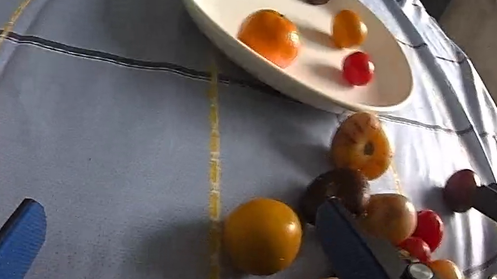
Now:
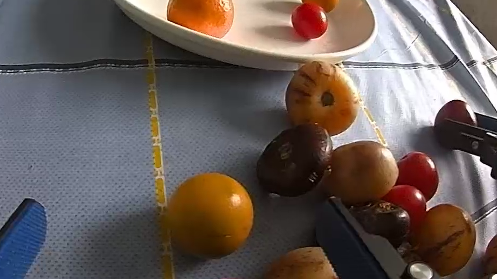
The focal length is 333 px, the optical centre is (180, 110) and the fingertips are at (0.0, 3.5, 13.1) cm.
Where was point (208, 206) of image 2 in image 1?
[270, 229]
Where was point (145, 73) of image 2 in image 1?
[207, 86]
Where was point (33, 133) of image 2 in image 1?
[91, 123]
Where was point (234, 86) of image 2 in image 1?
[285, 117]
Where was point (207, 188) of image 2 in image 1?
[270, 212]
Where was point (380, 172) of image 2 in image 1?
[403, 223]
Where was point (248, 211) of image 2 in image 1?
[298, 239]
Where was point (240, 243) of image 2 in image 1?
[285, 266]
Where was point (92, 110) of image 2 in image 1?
[154, 112]
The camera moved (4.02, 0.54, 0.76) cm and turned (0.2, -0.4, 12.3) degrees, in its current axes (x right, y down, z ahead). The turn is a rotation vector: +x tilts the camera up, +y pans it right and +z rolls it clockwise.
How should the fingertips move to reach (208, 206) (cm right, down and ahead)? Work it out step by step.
Same point in image 1: (270, 229)
Lens distortion: too large to triangulate
Estimated depth ≈ 13.0 cm
Right of the camera ≈ 1.1 cm
Down from the camera ≈ 3.9 cm
Offset = (right, down, depth) - fingertips = (1.1, 3.9, 13.0) - (0.0, 3.5, 13.1) = (1.1, 0.4, -0.1) cm
Between the fingers? yes
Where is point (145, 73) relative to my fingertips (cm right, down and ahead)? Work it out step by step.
Same point in image 1: (207, 86)
Lens distortion: small
With the camera's turn undone = (207, 86) rotated by (-0.2, 0.4, -12.3) degrees = (204, 82)
Disparity in x = 204 - 145 = 59 px
Pixels from centre = 204 - 180 = 24 px
Depth = (focal length * move right - pixels from centre * move ahead) / disparity = (333 * 4.02 - 24 * 0.76) / 59 = (1338.66 - 18.24) / 59 = 1320.42 / 59 = 22.4 cm
Right of the camera = (x - centre x) * depth / focal length = (145 - 180) * 22.4 / 333 = -2.4 cm
Down from the camera = (y - centre y) * depth / focal length = (73 - 110) * 22.4 / 333 = -2.5 cm
Offset = (right, down, depth) - fingertips = (-2.4, -2.5, 22.4) - (0.0, 3.5, 13.1) = (-2.4, -6.0, 9.3) cm
Between the fingers? no
